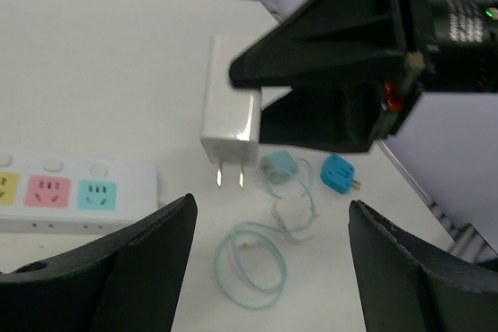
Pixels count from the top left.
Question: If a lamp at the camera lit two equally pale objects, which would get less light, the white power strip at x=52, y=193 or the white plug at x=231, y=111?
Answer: the white power strip

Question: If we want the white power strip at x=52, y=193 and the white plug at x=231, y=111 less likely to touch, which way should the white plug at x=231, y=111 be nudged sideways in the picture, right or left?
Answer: right

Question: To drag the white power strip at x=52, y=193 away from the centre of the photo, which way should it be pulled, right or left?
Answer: left

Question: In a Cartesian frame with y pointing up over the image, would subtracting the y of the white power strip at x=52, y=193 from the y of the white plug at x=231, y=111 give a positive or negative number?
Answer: positive

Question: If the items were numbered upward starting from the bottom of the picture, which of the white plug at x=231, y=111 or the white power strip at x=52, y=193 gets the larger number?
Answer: the white plug

